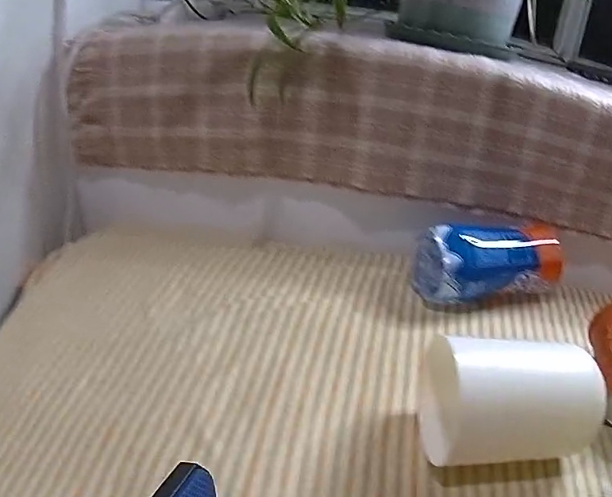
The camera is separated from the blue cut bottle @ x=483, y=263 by 36.7 cm.
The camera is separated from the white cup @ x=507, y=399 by 22.0 cm.
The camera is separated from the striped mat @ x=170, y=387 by 30.1 cm.
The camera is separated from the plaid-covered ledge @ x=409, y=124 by 40.8 cm.
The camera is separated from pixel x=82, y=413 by 27.7 cm.
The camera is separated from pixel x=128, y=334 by 34.6 cm.
